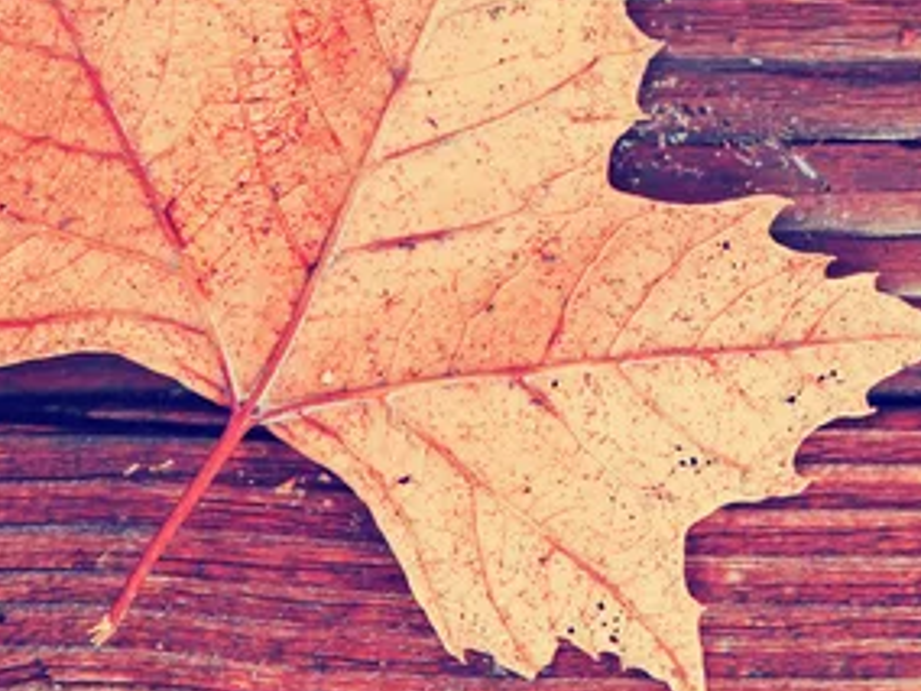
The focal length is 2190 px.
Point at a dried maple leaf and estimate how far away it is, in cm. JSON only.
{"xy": [377, 183], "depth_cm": 28.0}
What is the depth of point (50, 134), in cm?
28.3
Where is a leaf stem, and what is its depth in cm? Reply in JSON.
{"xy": [176, 520], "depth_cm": 29.1}
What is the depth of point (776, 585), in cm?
31.4
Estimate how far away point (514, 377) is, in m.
0.283
